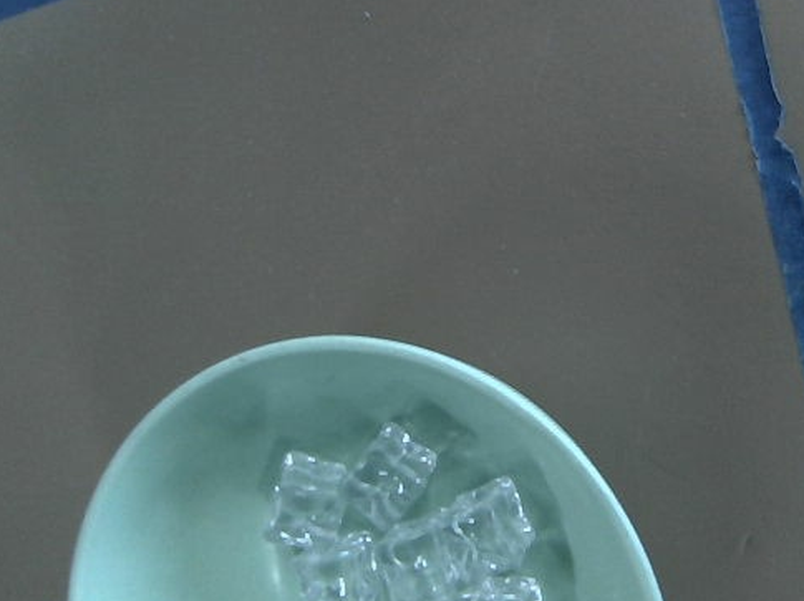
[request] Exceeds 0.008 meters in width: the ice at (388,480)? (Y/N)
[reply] Y
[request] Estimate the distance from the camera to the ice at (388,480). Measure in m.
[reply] 0.208
